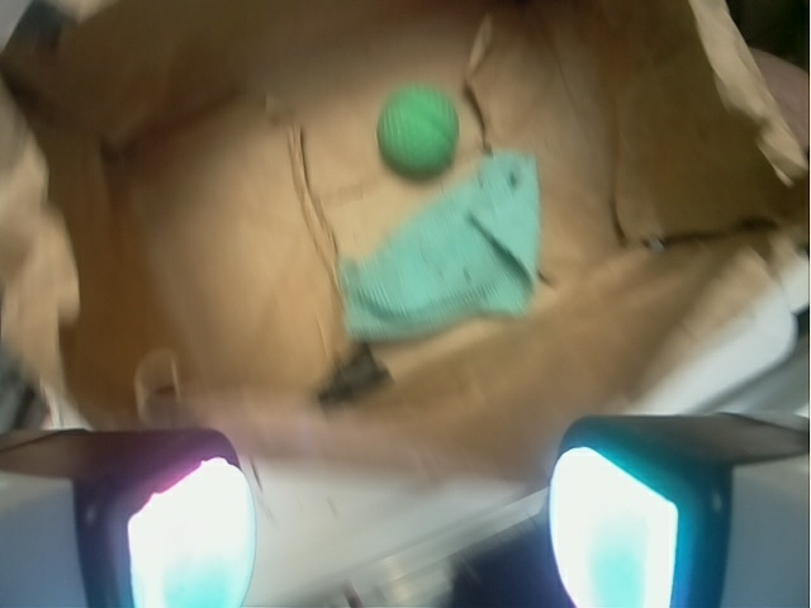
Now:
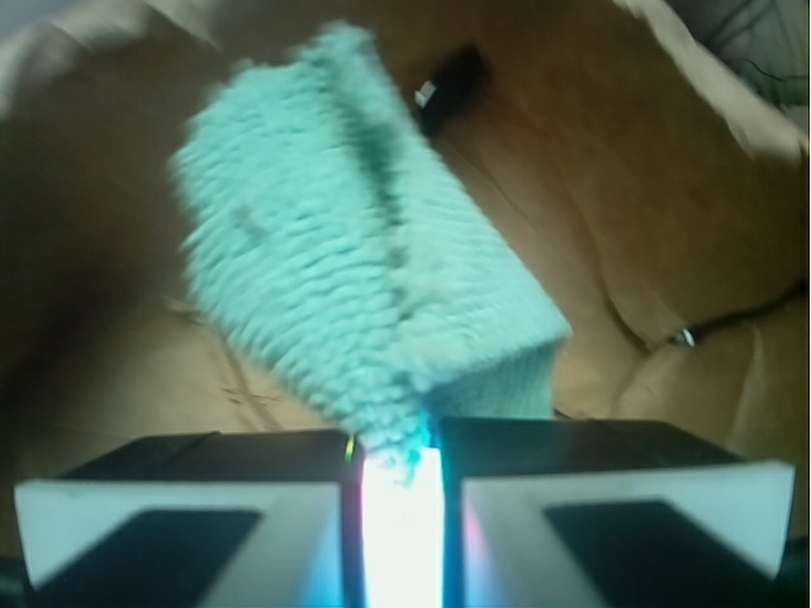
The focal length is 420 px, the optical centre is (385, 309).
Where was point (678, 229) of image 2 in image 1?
[681, 153]
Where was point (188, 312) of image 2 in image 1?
[279, 113]
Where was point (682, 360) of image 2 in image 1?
[647, 259]
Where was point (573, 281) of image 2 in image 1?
[592, 174]
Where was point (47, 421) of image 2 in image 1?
[156, 173]
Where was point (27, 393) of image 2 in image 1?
[142, 148]
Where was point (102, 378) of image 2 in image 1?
[201, 150]
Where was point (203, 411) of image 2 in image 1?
[274, 194]
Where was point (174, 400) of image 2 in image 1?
[253, 181]
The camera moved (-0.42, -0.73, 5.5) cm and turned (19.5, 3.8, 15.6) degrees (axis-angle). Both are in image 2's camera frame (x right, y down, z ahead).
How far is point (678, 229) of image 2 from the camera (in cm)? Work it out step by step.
Match in image 1: (681, 153)
Lens distortion: too large to triangulate
Estimated depth: about 15.0 cm
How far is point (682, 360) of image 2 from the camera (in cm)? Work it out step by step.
Match in image 1: (647, 259)
Lens distortion: too large to triangulate
Estimated depth: about 16.7 cm
